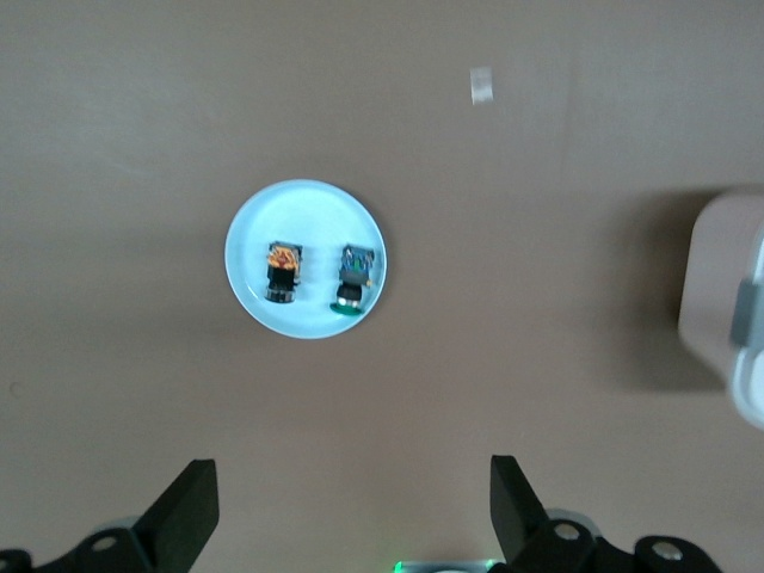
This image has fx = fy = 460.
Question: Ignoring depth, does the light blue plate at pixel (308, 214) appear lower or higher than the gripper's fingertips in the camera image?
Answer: The light blue plate at pixel (308, 214) is higher in the camera image.

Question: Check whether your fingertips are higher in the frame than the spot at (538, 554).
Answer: Yep.

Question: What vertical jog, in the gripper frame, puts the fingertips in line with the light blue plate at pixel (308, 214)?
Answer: Move 4.6 in up.

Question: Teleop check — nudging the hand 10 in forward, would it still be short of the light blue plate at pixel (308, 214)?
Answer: Yep

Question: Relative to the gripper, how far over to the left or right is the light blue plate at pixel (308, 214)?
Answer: From here, 3.1 in to the left.

